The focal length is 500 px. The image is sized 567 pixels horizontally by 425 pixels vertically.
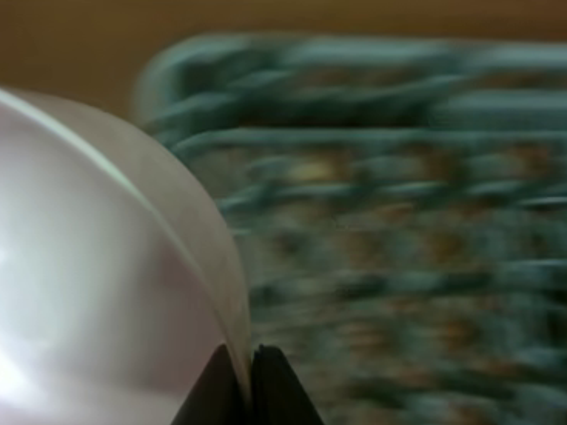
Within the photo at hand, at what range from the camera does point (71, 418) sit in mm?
132

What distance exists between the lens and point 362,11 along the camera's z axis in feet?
1.128

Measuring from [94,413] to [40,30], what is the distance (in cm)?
27.9

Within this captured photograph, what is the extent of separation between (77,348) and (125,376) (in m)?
0.017

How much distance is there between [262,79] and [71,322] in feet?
0.565

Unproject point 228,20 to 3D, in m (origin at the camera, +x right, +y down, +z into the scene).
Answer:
(-0.038, -0.132, 0.336)

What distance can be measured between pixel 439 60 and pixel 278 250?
0.453ft

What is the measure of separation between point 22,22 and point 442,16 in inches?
11.35

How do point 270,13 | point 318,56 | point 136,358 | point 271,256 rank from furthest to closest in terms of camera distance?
point 270,13 > point 271,256 > point 318,56 > point 136,358

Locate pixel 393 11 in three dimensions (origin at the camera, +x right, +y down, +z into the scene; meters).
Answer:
(0.076, -0.140, 0.348)

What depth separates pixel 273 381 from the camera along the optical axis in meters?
0.077

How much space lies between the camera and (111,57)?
1.057ft

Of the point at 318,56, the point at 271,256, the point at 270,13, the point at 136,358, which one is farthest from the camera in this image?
the point at 270,13

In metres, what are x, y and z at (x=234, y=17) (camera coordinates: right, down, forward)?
(-0.034, -0.134, 0.336)

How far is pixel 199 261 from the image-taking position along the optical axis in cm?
8.7

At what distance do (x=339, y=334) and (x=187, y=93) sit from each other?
0.529ft

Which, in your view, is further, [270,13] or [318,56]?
[270,13]

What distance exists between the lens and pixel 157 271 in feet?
0.439

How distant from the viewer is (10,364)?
0.453 feet

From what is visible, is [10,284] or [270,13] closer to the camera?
[10,284]

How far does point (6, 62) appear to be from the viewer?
1.015 ft

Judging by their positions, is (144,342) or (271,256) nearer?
(144,342)

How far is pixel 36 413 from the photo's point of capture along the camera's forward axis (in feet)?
0.435
